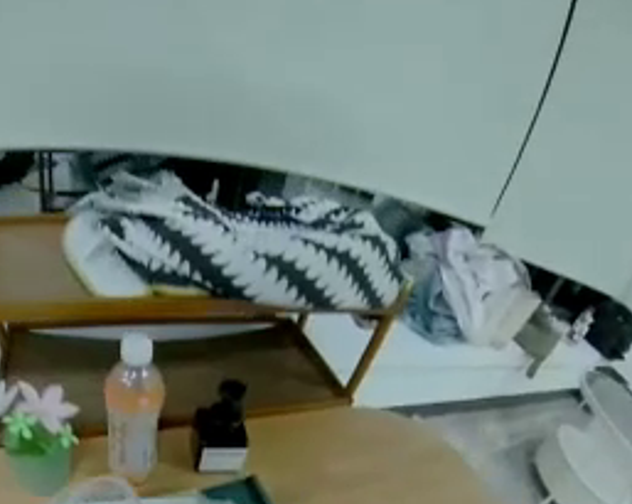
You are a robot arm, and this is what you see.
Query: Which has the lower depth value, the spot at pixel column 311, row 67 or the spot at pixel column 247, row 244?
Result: The spot at pixel column 247, row 244 sits closer.
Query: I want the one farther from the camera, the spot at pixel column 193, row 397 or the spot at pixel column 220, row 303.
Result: The spot at pixel column 193, row 397 lies farther out.
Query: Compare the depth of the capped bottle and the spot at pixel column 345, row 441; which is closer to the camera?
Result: It looks like the capped bottle is nearer.
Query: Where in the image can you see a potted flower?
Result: column 35, row 438
